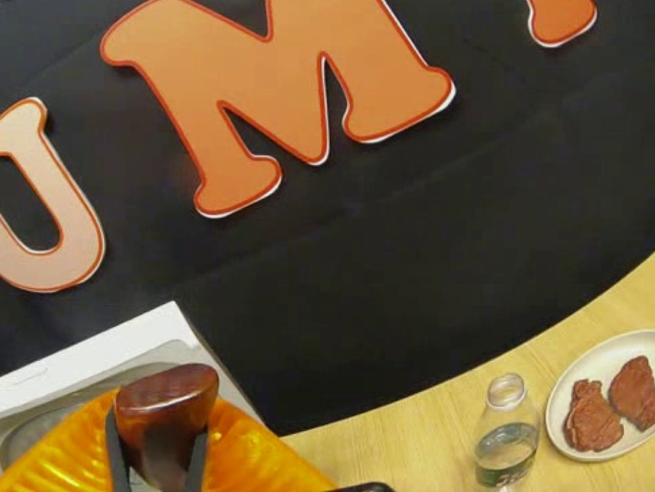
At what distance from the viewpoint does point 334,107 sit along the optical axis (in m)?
0.50

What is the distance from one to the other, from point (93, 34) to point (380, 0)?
37.5 centimetres

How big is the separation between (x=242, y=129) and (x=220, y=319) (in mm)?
309

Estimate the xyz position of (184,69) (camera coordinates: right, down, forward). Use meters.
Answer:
(-0.161, -0.243, 0.463)

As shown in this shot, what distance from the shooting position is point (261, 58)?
18.43 inches

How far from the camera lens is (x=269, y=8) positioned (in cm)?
44.5

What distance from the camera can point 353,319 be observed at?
62.6 cm

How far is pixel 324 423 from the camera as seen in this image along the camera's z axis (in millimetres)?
713

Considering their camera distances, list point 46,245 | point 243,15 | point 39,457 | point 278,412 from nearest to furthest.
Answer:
point 39,457 < point 243,15 < point 46,245 < point 278,412

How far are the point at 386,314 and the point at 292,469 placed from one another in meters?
0.54

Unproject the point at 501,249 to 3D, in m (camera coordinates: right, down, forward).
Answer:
(0.260, 0.013, 0.603)

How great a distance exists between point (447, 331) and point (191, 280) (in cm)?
39.9

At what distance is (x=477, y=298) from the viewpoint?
63.1 centimetres

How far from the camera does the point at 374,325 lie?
63.3 cm

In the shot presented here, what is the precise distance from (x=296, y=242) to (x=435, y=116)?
25.7cm

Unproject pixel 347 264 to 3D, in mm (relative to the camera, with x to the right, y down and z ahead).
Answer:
(28, 28, 589)

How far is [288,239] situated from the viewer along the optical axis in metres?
0.57

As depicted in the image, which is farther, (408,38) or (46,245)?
(46,245)

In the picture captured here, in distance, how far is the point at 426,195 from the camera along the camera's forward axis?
0.56 meters

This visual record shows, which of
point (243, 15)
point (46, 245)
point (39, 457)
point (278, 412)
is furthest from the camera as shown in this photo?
point (278, 412)

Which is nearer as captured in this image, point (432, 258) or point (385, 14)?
point (385, 14)

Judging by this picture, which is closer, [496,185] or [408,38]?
[408,38]

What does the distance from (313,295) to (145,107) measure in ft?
1.20
